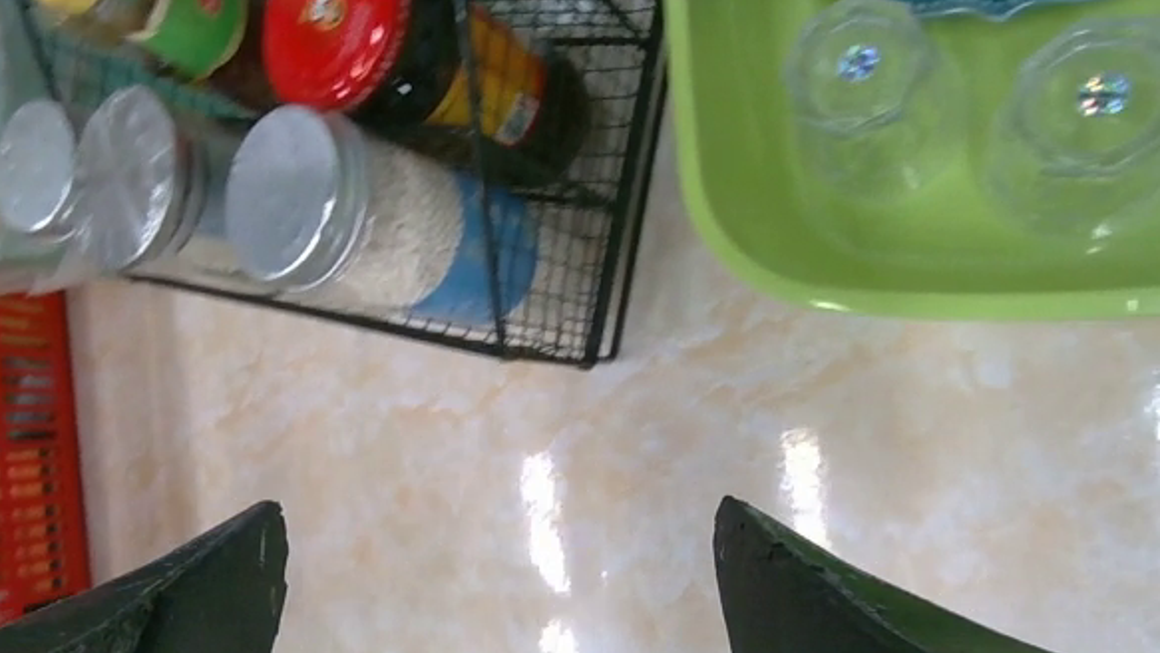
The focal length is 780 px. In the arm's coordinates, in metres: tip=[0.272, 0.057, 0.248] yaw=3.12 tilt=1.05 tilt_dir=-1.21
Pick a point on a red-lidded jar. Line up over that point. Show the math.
Red-lidded jar: pixel (361, 40)
Where the gripper would land: (794, 486)
Error right in the image ≈ -0.092 m
Error up in the image ≈ 0.146 m
Image right, in the arm's axes = (cos(yaw), sin(yaw)) = (cos(3.12), sin(3.12)) = (-1.000, 0.022)
Image up, in the arm's axes = (-sin(yaw), cos(yaw)) = (-0.022, -1.000)
Move = error right × image right + error up × image up = -0.092 × (-1.000, 0.022) + 0.146 × (-0.022, -1.000) = (0.089, -0.148) m
Target = tip + move = (0.272, 0.057) + (0.089, -0.148) = (0.361, -0.091) m
Length of the move = √(0.089² + (-0.148)²) = 0.173 m
Lined up to begin with (within 0.02 m)? 0.173 ≥ 0.02, so no
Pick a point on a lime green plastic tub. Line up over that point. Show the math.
Lime green plastic tub: pixel (936, 253)
Where the gripper would land: (794, 486)
Error right in the image ≈ 0.060 m
Error up in the image ≈ 0.095 m
Image right, in the arm's axes = (cos(yaw), sin(yaw)) = (cos(3.12), sin(3.12)) = (-1.000, 0.022)
Image up, in the arm's axes = (-sin(yaw), cos(yaw)) = (-0.022, -1.000)
Move = error right × image right + error up × image up = 0.060 × (-1.000, 0.022) + 0.095 × (-0.022, -1.000) = (-0.062, -0.094) m
Target = tip + move = (0.272, 0.057) + (-0.062, -0.094) = (0.210, -0.037) m
Length of the move = √((-0.062)² + (-0.094)²) = 0.113 m
Lined up to begin with (within 0.02 m)? 0.113 ≥ 0.02, so no
